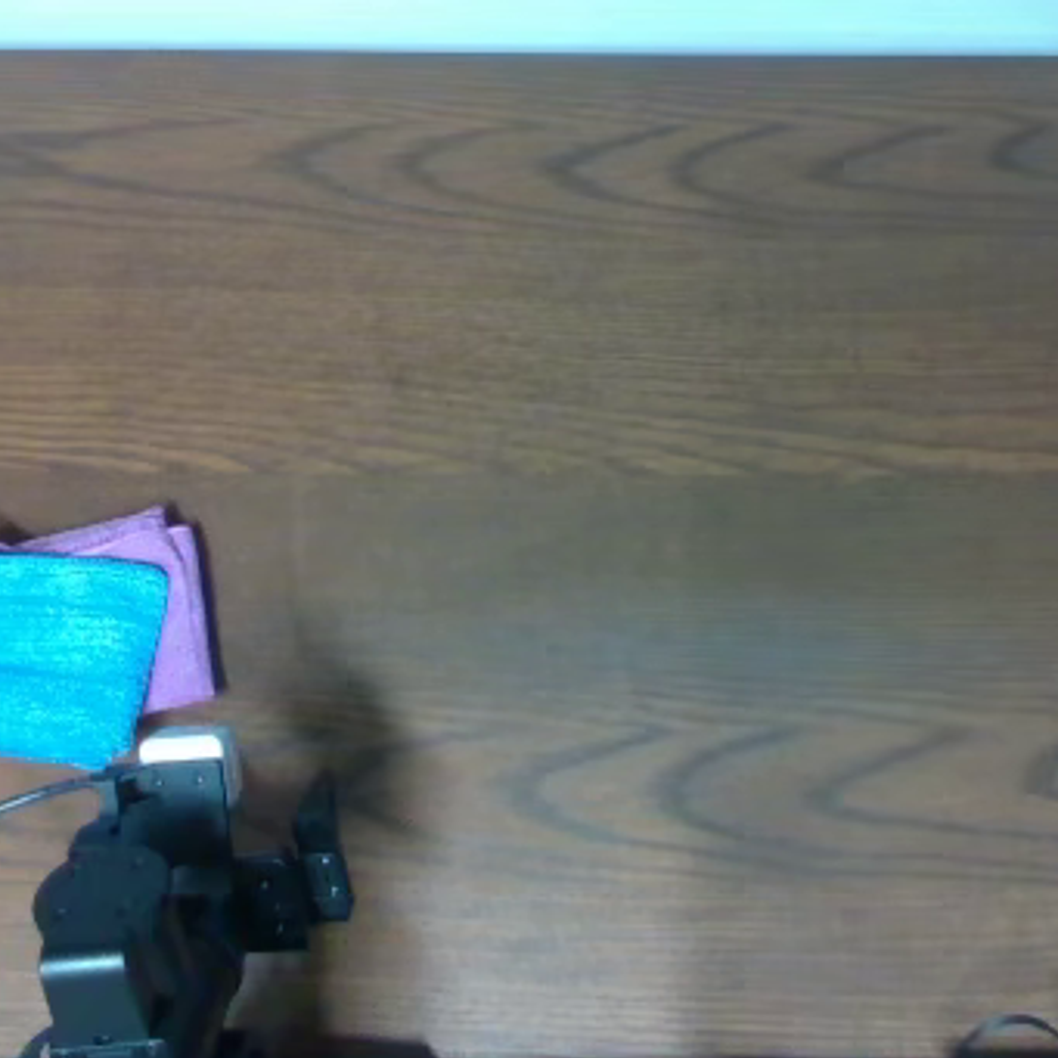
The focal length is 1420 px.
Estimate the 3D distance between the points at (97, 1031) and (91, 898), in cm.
5.5
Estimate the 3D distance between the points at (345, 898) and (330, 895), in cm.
0.8
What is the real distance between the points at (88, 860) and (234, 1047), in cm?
13.6
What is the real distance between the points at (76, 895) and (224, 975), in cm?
10.3
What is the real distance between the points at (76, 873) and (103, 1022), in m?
0.07
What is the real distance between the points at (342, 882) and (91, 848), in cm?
15.2
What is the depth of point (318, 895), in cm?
75.2
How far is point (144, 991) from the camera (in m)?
0.60
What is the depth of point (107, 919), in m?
0.59
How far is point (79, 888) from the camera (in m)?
0.61
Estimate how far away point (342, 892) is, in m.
0.75
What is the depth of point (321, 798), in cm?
76.0
